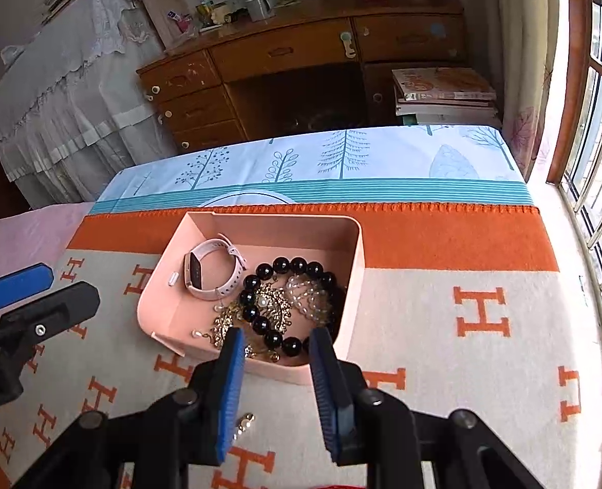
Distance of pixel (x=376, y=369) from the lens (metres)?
0.214 metres.
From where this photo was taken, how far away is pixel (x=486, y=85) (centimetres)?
62.2 centimetres.
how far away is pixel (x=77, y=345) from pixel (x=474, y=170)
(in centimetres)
51.1 centimetres.
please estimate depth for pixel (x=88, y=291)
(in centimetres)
12.6 centimetres.
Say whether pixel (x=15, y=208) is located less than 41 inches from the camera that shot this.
No.
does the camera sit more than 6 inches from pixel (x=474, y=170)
Yes.
